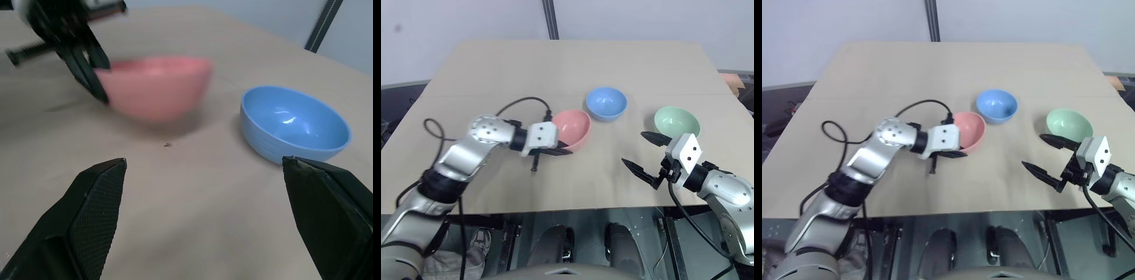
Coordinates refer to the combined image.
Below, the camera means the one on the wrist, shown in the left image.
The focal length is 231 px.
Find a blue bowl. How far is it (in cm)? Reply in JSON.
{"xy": [294, 122], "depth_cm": 32.8}
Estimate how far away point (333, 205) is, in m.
0.065
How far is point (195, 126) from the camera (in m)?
0.316
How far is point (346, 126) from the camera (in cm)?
27.2
